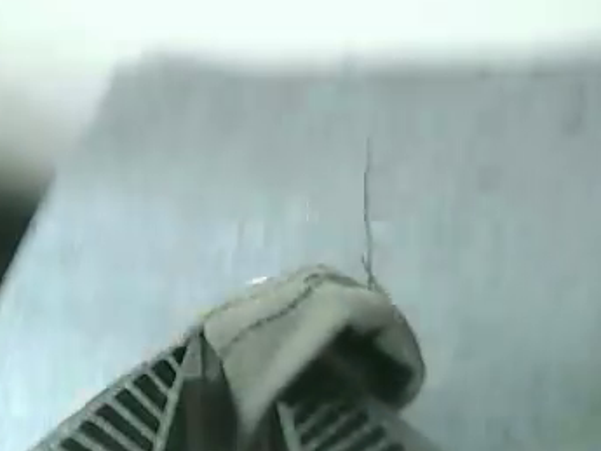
Report the depth value at the spot at pixel [21, 450]. Give it in m. Digits only.

0.444

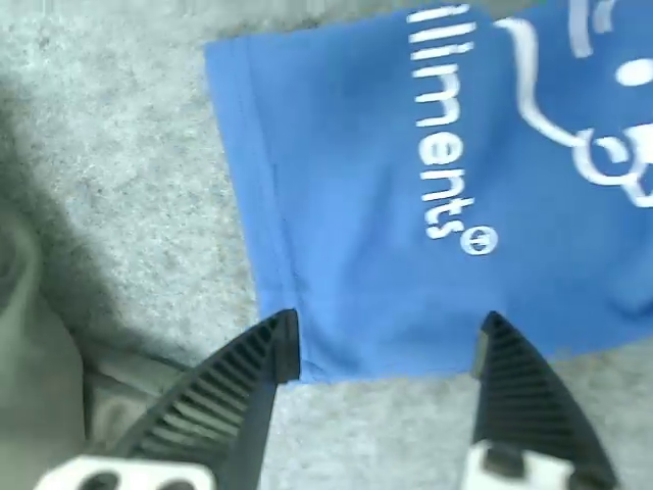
Report the depth value at the spot at pixel [278, 284]. Give it in m. Digits only.

0.191

